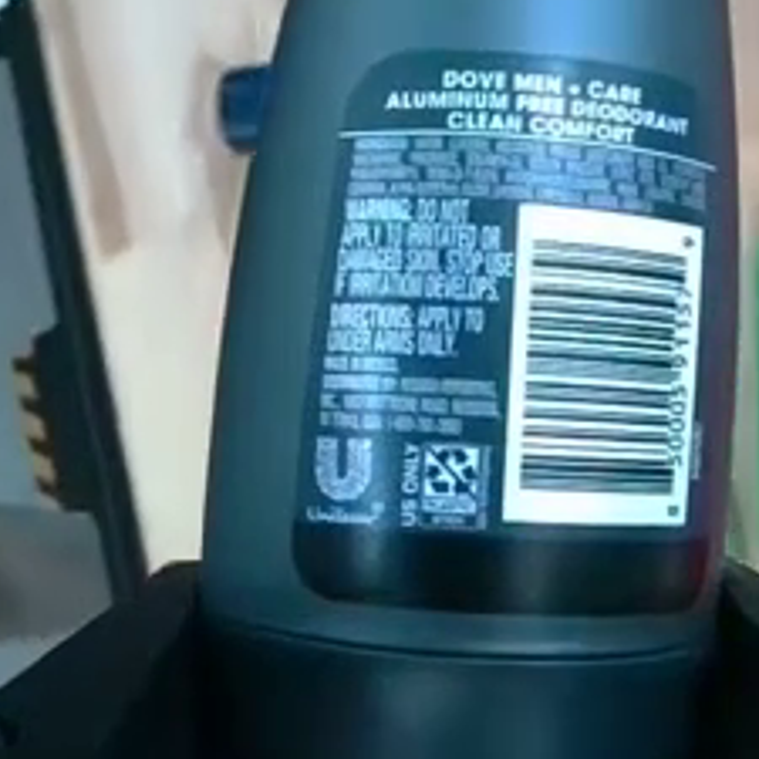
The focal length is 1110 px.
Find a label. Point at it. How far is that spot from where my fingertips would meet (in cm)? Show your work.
Where the fingertips would meet: at (464, 622), depth ≈ 10.9 cm
Label: at (504, 419), depth ≈ 7.9 cm
Forward = object depth - fingertip depth = 7.9 - 10.9 = -3.0 cm
Right of the fingertips ≈ 0.0 cm
Down from the fingertips ≈ -2.0 cm
Distance = √(forward² + right² + down²) = √((-3.0)² + 0.0² + (-2.0)²) = 3.6 cm
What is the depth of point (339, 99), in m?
0.084
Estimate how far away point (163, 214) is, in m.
0.406
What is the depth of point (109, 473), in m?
0.409
